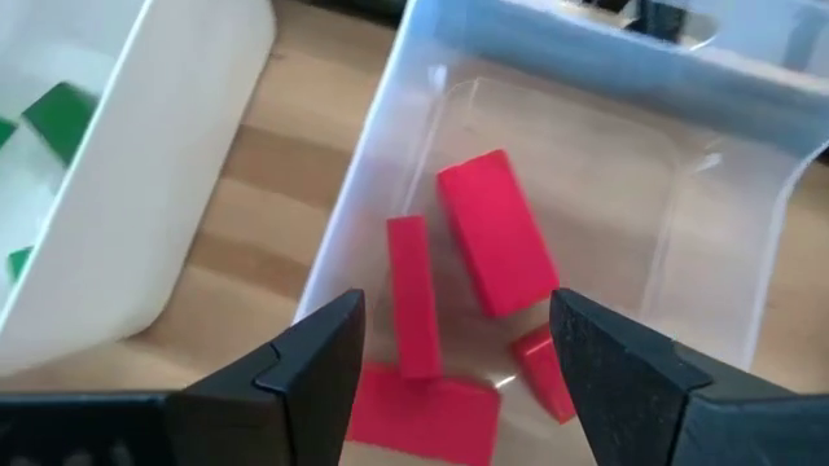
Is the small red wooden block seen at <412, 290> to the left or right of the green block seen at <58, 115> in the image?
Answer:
right
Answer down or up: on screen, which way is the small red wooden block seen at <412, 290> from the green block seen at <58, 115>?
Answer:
down
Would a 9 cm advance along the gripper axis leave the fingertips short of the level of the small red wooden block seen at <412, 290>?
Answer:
no
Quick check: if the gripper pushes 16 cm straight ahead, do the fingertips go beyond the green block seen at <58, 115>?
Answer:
yes
